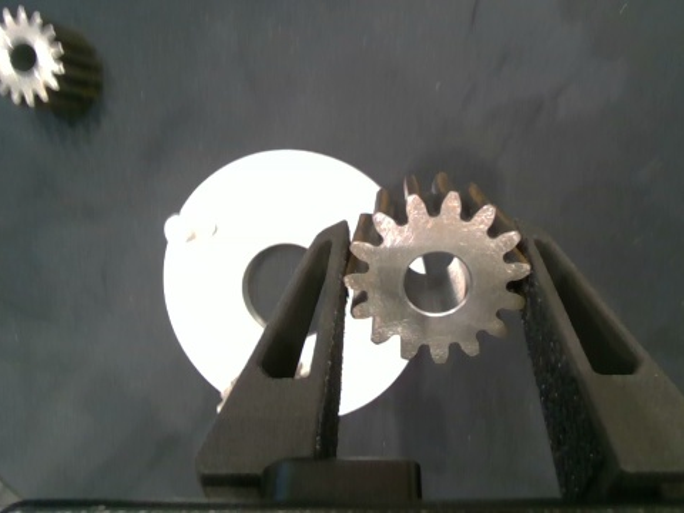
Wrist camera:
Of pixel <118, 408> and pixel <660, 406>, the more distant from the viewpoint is pixel <118, 408>.
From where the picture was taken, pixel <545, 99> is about 0.203 m away.
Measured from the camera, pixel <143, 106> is 0.252 m away.
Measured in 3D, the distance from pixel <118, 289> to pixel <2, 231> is 0.079 m.
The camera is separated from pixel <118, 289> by 0.271 m.
